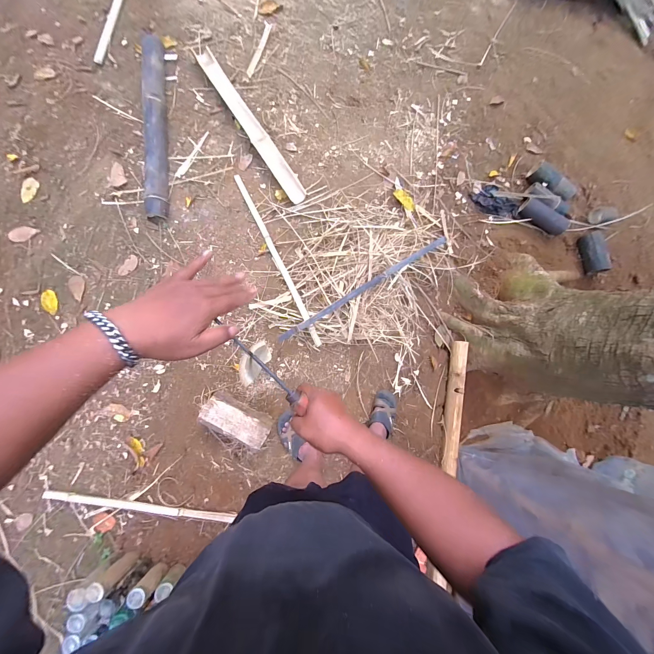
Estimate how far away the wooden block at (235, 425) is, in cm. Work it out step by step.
Edges: (203, 404), (267, 438)
Actual size ≈ 29.4 cm
Size in the image = √((267 − 203)² + (438 − 404)²) = 72 px
Focal length ≈ 280 px
Depth = focal length × actual size ÷ size in the image = 280 × 29.4 ÷ 72 = 114.3 cm
